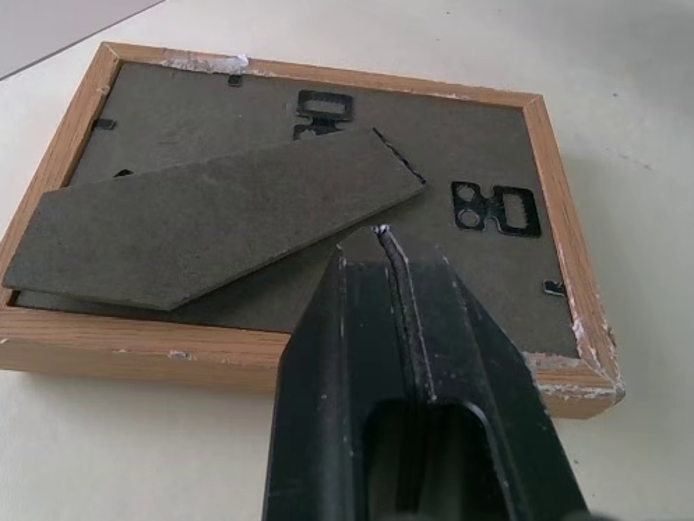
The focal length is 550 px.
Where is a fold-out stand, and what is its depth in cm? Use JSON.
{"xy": [208, 224], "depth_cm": 14.5}
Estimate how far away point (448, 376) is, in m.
0.06
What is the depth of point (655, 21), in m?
0.29
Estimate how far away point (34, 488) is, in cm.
13.2
